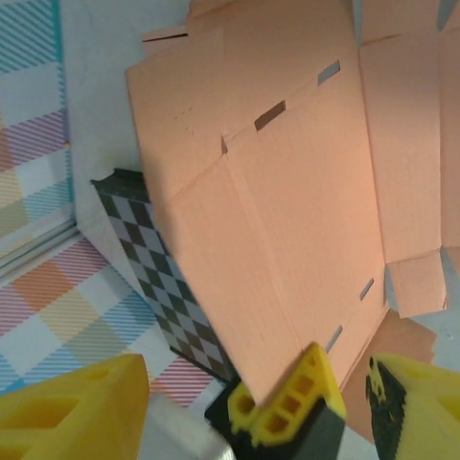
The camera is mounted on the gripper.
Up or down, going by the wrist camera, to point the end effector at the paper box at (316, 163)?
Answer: up
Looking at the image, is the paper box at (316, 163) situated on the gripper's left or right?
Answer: right
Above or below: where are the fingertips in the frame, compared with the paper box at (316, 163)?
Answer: below
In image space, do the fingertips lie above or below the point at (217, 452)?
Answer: above
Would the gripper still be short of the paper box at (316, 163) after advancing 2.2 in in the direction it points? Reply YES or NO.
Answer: YES
